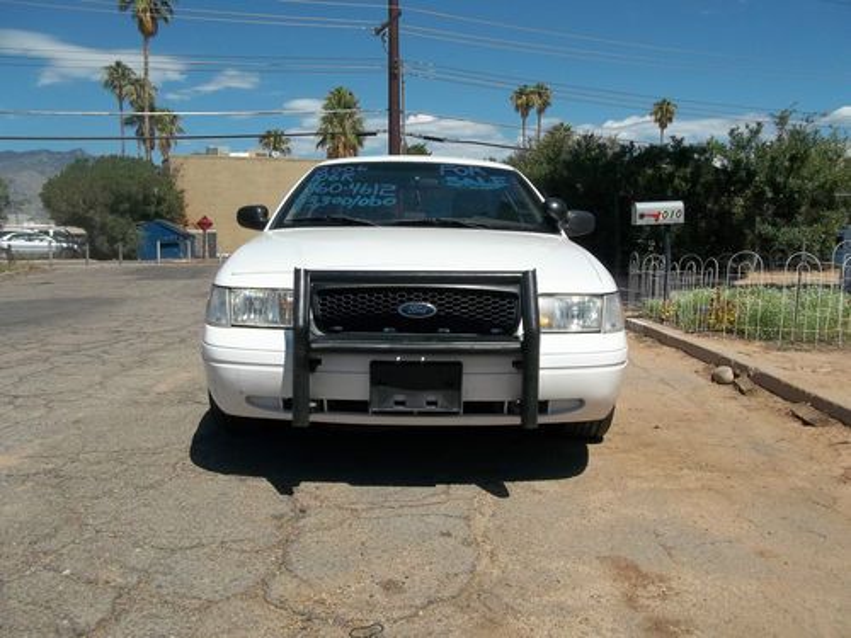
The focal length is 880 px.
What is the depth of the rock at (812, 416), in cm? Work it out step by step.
Endpoints: (792, 405), (825, 425)
Actual span ≈ 25.6 cm
Apparent span = sqrt((825 - 792)^2 + (425 - 405)^2) = 39 px
Distance = focal length * actual span / apparent span = 880 * 25.6 / 39 = 577.6 cm
